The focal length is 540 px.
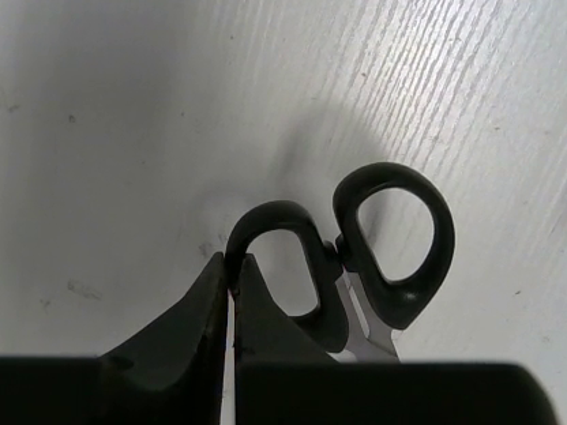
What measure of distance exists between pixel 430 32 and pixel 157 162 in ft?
0.335

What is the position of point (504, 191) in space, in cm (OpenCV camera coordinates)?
(7.8, -0.8, 19.3)

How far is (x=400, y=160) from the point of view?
0.619 ft

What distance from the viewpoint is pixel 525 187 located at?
0.192 meters

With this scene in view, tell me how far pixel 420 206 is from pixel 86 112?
123 mm

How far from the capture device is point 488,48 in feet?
0.579

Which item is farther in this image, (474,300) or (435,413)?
(474,300)

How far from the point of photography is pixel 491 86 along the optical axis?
0.181 m

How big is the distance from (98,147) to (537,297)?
17.3 cm

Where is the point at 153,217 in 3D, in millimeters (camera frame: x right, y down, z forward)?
(-48, 2, 195)

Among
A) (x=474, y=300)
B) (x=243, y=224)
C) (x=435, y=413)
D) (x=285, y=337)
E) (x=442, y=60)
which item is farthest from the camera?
(x=474, y=300)

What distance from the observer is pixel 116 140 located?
0.610 feet

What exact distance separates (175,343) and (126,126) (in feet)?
0.388

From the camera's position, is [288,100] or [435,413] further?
[288,100]

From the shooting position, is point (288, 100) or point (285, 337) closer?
point (285, 337)

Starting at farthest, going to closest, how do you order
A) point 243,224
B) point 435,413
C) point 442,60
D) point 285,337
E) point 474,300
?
point 474,300 > point 442,60 > point 243,224 > point 285,337 > point 435,413

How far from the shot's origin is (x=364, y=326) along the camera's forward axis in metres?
0.164

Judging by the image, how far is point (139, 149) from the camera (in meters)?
0.187

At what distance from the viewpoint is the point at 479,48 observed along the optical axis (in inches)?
6.94

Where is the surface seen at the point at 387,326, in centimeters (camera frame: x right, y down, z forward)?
(3.0, 3.3, 15.7)

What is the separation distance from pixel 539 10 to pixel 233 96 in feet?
0.335

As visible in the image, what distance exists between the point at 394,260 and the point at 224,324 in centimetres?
11.9

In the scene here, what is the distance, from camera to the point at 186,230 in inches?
7.77
